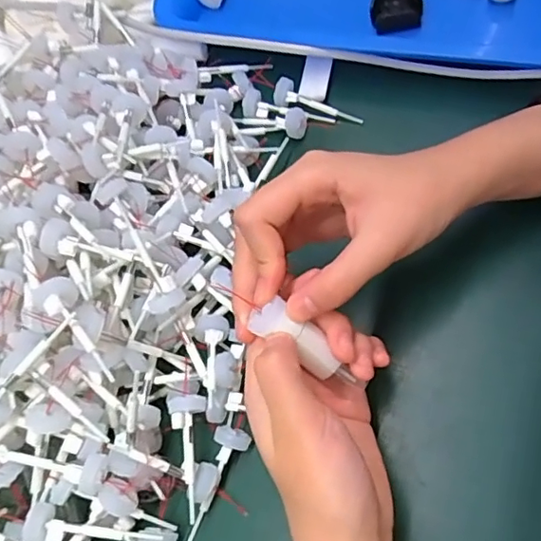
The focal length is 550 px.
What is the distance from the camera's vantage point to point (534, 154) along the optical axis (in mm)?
274

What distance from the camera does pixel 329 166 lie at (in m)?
0.259

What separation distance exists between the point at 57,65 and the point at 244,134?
0.142 m

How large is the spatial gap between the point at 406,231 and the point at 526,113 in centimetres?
11.4

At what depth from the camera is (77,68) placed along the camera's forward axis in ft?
1.372

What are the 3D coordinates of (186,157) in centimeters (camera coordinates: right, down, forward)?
(-5.2, -7.6, 38.5)

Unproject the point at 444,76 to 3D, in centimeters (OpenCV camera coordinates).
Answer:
(12.9, -14.2, 38.8)

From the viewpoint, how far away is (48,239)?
32.6 cm

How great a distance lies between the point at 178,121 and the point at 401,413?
26.4cm

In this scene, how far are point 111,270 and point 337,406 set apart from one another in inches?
6.10

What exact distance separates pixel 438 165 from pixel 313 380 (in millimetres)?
124

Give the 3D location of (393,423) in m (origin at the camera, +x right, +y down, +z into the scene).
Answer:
(0.074, 0.089, 0.312)

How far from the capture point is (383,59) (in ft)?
1.290

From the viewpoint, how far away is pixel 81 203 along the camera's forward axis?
0.346 m

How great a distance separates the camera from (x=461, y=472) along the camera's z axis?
29.4cm

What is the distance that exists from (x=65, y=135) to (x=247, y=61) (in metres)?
0.143

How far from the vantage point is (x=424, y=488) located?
0.966 ft

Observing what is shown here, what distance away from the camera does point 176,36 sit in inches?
17.16
